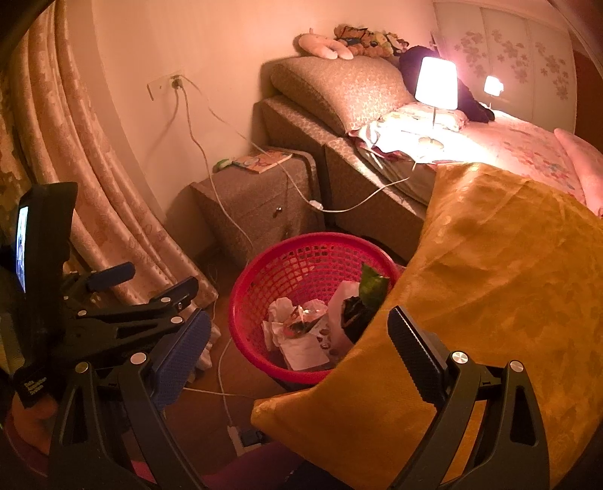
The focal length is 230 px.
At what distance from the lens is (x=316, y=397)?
13.4 centimetres

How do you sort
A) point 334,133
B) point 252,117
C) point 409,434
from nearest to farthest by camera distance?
point 409,434
point 334,133
point 252,117

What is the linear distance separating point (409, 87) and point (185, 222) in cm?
156.1

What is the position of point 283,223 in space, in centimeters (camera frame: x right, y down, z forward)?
(-6.7, -10.2, 97.3)

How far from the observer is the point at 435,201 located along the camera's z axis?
304 mm

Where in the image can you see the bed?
(509, 147)

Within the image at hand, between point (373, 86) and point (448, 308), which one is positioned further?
point (373, 86)

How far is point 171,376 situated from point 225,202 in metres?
0.75

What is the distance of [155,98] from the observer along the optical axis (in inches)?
26.73

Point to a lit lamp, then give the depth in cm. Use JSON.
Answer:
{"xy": [436, 84], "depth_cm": 54.3}

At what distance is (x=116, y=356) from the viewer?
0.269ft

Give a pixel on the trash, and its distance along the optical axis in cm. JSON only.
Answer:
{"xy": [302, 328], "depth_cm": 30.5}

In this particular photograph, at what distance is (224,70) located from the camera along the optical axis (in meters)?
0.80

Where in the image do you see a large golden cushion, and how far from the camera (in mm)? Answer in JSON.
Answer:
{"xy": [490, 287], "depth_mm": 150}

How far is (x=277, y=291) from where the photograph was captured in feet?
1.15

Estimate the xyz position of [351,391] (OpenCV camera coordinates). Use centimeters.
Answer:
(3.4, 9.3, 12.8)

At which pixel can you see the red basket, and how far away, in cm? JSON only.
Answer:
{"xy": [245, 302], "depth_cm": 29.5}

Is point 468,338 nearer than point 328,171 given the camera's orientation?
Yes

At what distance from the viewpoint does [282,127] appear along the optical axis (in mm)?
976

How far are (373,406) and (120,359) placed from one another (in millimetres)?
149

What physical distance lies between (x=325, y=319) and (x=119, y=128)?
93.6 centimetres

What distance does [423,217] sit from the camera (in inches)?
28.54
